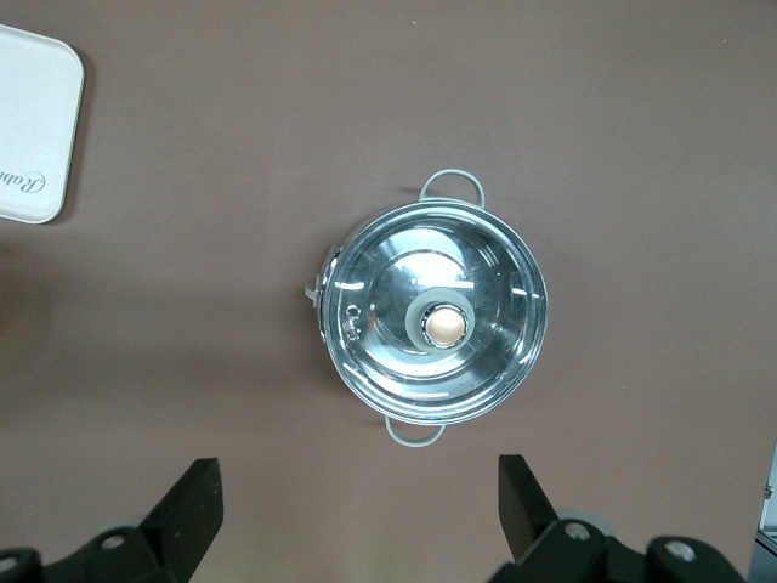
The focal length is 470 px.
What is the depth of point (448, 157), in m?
0.608
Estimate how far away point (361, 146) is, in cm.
59.9
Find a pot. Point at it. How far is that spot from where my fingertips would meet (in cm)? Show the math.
Where the fingertips would meet: at (360, 464), depth ≈ 16.4 cm
Pot: at (434, 311), depth ≈ 45.1 cm
Ahead = object depth − fingertip depth = 45.1 − 16.4 = 28.7 cm
Right of the fingertips ≈ 5.1 cm
Down from the fingertips ≈ -4.2 cm
Straight-line distance = √(ahead² + right² + down²) = √(28.7² + 5.1² + (-4.2)²) = 29.5 cm
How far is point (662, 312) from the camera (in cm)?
65.6
